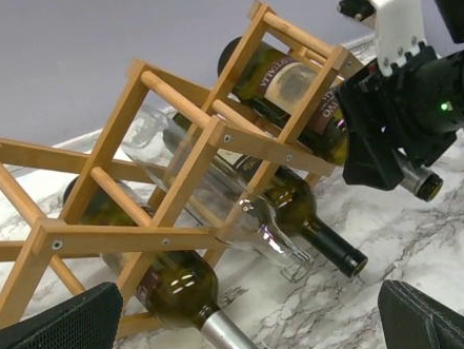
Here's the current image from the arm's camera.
Question: Locate the green bottle at (x=287, y=193) first; is the wine bottle at (x=176, y=293) on its left or right side in the image?
A) right B) left
Answer: B

Question: is the wine rack at (x=232, y=127) too far away for the fingertips if they can only reach 10 cm?
A) Yes B) No
Answer: A

Question: quick one: in the image, would the wine rack at (x=232, y=127) go down or up to get to the green bottle at (x=287, y=193)?
A) up B) down
Answer: B

Question: Hey, in this wrist-cam shot, is the wine bottle at (x=176, y=293) down or up from the wine rack at (x=232, y=127)?
A) down B) up
Answer: A

